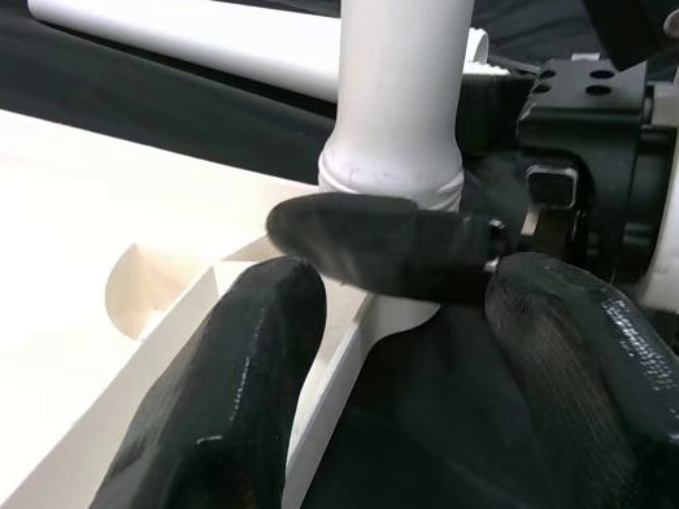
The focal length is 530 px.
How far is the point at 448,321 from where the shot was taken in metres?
0.19

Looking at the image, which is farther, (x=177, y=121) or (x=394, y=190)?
(x=177, y=121)

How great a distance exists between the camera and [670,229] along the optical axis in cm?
11.0

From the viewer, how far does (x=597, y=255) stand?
4.81 inches

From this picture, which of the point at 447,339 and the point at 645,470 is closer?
the point at 645,470

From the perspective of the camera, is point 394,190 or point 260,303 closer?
point 260,303

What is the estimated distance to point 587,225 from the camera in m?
0.12

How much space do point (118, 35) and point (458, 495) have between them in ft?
1.12

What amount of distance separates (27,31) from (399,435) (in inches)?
14.23

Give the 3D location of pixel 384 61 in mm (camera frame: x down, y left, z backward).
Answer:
(-48, -11, -130)

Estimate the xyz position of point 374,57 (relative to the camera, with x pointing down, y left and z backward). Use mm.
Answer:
(-49, -9, -131)

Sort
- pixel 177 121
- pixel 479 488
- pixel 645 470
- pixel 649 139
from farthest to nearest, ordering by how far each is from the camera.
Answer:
pixel 177 121 → pixel 479 488 → pixel 649 139 → pixel 645 470

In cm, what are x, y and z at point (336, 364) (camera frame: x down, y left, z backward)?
(2.8, 0.0, -14.0)

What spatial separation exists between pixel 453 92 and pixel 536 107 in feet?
0.10

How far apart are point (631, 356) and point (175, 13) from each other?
1.144 ft

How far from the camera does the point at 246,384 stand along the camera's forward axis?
6.2cm

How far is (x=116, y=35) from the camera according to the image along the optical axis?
352 millimetres

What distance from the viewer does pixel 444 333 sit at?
18.8 cm

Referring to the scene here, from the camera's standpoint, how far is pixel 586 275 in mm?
81

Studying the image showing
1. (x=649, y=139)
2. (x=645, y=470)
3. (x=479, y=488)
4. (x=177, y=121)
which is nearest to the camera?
(x=645, y=470)

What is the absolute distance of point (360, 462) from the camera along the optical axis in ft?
0.51

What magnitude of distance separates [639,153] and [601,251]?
2.4 centimetres

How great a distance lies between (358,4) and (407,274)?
0.07 m
